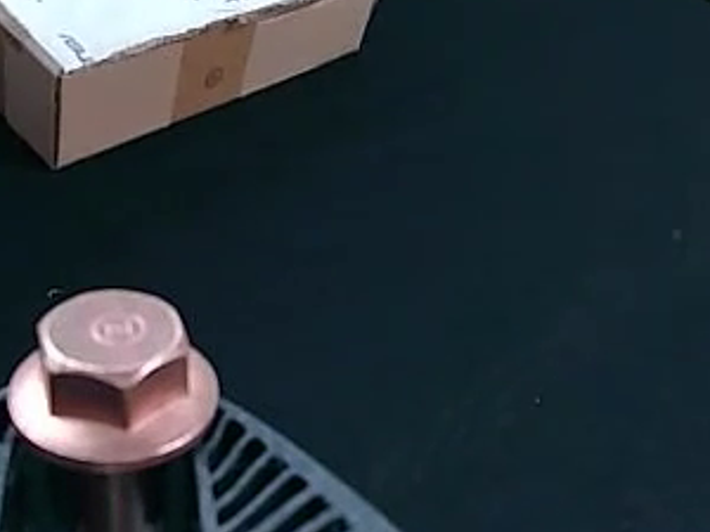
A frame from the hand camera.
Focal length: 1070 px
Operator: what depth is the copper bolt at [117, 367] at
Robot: 11.0cm
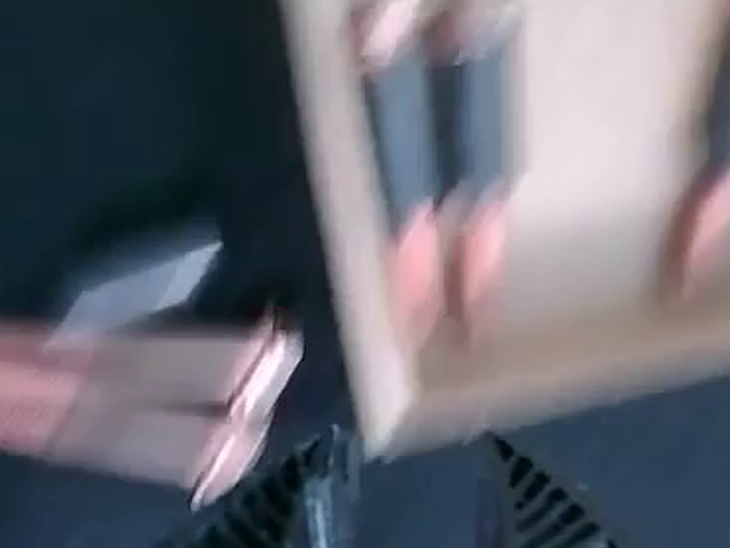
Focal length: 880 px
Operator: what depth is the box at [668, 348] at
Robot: 22.6cm
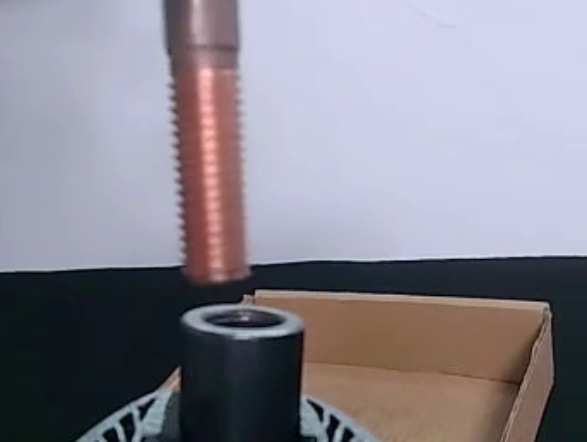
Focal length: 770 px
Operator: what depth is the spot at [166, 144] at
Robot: 57.6cm
